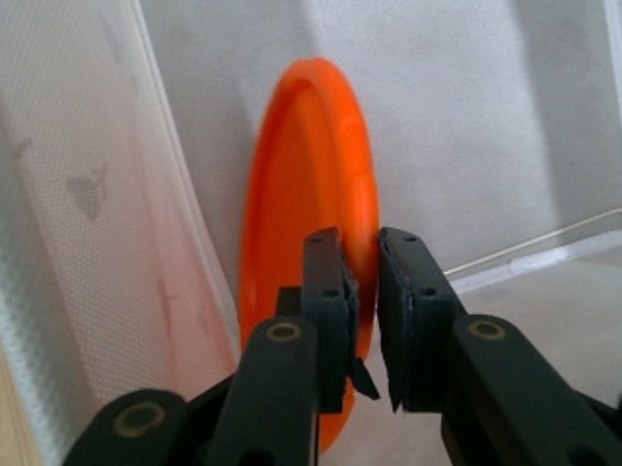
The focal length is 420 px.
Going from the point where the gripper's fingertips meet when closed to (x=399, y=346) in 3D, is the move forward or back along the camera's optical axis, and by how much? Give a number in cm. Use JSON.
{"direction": "back", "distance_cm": 3.4}

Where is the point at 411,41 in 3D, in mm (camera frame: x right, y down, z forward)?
(58, -110, 241)

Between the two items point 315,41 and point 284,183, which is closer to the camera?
point 284,183

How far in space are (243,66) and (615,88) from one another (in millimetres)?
227

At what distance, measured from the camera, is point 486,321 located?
7.1cm

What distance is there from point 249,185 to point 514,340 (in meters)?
0.174

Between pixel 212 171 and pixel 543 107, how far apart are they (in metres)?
0.202

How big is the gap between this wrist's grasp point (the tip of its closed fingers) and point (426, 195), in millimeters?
156

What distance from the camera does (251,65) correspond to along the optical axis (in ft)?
0.767

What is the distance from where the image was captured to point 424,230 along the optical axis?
257 millimetres

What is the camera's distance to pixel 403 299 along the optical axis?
7.7cm

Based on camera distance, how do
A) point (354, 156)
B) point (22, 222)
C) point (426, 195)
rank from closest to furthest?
point (22, 222) → point (354, 156) → point (426, 195)

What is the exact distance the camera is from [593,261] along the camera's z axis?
0.254 meters

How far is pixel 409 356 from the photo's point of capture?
0.251 ft

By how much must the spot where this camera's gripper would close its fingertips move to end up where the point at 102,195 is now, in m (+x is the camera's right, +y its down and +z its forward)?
(-0.067, -0.016, 0.001)

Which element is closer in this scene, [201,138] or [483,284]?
[201,138]

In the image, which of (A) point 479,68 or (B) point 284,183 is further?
(A) point 479,68

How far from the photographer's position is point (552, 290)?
23.6cm

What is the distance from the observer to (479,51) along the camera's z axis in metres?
0.245

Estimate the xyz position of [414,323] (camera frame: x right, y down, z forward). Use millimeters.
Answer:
(19, 16, 75)

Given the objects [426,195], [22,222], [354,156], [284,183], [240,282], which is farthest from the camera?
[426,195]

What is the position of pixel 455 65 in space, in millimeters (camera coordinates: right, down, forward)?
(85, -99, 245)

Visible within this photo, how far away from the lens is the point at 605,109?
0.841 ft

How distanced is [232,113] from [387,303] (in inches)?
7.05

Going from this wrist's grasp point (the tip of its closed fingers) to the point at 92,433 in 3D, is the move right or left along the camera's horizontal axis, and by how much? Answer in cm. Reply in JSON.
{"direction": "left", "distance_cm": 4.0}

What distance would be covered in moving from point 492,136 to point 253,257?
0.160 m

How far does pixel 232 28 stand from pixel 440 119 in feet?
0.422
